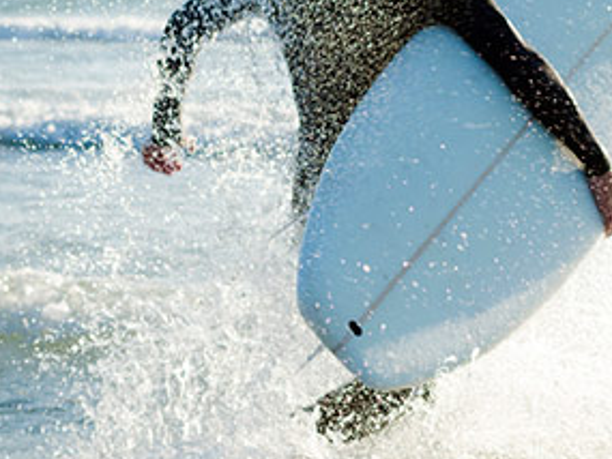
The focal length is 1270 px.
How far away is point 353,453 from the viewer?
11.6ft

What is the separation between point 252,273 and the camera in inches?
147

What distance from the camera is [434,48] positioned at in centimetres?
321

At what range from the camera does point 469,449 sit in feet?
12.7

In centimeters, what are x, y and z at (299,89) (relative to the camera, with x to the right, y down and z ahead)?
(-1, -37, 338)

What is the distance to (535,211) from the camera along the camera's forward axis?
10.5ft

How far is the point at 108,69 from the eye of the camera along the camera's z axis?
797 inches

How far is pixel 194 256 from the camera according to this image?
7.12m

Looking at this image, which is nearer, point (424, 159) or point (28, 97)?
point (424, 159)

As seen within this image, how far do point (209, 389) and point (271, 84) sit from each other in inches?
371

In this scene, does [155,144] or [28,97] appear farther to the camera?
[28,97]

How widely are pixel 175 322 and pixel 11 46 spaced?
2261 cm

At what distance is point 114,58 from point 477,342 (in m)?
19.5

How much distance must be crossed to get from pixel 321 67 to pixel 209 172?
688 centimetres

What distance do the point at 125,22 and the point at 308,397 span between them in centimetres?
2495

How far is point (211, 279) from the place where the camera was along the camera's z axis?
3818mm

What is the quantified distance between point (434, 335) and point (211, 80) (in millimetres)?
13518

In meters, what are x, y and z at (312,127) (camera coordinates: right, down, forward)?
(0.02, -0.27, 3.41)

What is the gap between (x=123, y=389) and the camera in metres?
4.04

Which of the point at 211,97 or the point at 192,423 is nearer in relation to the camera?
the point at 192,423

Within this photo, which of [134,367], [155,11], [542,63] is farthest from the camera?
[155,11]

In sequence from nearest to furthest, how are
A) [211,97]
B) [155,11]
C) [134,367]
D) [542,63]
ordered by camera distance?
1. [542,63]
2. [134,367]
3. [211,97]
4. [155,11]

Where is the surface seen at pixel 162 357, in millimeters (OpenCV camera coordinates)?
(-418, 378, 4013)
